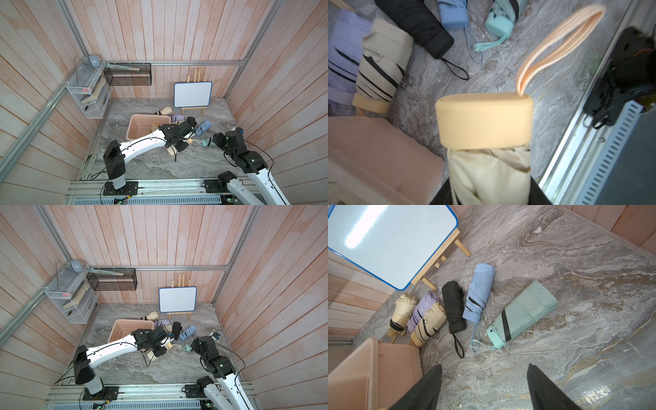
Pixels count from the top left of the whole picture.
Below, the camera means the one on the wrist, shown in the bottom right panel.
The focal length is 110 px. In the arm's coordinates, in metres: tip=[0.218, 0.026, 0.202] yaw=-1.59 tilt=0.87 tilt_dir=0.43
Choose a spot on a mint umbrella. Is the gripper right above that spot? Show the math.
Mint umbrella: at (522, 313)
Going straight down, the gripper lands at: (525, 354)
Gap right in the picture ≈ 0.008 m (measured parallel to the ground, though from here the point appears left of the landing spot)
Gap up in the picture ≈ 0.079 m
Picture right, in the arm's axes = (cos(yaw), sin(yaw)) = (cos(-1.59), sin(-1.59)) = (-0.019, -1.000)
Picture up, in the arm's axes = (-sin(yaw), cos(yaw)) = (1.000, -0.019)
Move = gap right × picture right + gap up × picture up = 0.008 × (-0.019, -1.000) + 0.079 × (1.000, -0.019) = (0.079, -0.010) m
Goal = tip + move = (0.218, 0.026) + (0.079, -0.010) = (0.297, 0.016) m
Length of the move = √(0.079² + (-0.010)²) = 0.080 m
Lined up (within 0.02 m)? 0.080 ≥ 0.02, so no
